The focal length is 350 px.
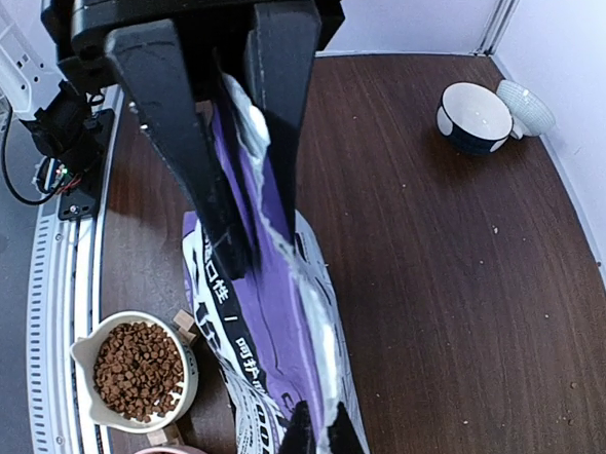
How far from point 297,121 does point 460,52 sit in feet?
2.323

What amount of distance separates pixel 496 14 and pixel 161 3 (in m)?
0.715

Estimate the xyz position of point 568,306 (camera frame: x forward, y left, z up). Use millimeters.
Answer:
(377, -367, -111)

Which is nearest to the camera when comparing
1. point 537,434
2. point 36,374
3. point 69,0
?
point 69,0

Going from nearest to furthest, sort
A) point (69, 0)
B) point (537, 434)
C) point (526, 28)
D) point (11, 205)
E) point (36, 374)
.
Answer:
1. point (69, 0)
2. point (537, 434)
3. point (36, 374)
4. point (11, 205)
5. point (526, 28)

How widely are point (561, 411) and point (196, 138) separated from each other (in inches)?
19.79

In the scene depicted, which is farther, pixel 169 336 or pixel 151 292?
pixel 151 292

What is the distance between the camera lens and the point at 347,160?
46.3 centimetres

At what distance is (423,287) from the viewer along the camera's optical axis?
392 mm

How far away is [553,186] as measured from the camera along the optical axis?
1.491ft

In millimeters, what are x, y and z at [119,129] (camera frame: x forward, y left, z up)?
(491, 294, 154)

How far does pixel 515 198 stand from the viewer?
1.454ft

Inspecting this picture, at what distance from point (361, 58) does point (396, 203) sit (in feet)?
0.953

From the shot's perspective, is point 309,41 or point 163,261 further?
point 163,261

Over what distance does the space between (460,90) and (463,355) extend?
0.365m

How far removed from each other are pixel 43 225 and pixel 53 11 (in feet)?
1.562

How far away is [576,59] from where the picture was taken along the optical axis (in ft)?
1.296

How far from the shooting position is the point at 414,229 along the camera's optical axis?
1.387ft

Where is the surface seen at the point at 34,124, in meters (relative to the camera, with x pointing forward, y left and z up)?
(0.325, 0.327, 0.124)

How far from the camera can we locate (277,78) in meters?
0.096

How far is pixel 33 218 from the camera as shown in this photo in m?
0.427

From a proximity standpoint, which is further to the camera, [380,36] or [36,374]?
[380,36]

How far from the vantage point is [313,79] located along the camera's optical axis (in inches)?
20.79
